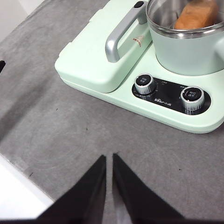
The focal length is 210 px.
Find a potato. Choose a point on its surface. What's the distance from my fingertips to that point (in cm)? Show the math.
Where the fingertips would meet: at (109, 161), depth ~ 12.3 cm
Potato: at (195, 15), depth ~ 31.5 cm
Ahead = object depth - fingertip depth = 31.5 - 12.3 = 19.2 cm
Right of the fingertips ~ 12.9 cm
Down from the fingertips ~ -17.2 cm
Total distance = sqrt(ahead**2 + right**2 + down**2) = sqrt(19.2**2 + 12.9**2 + (-17.2)**2) = 28.8 cm
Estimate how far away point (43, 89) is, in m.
0.564
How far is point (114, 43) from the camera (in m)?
0.373
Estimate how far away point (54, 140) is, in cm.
45.5
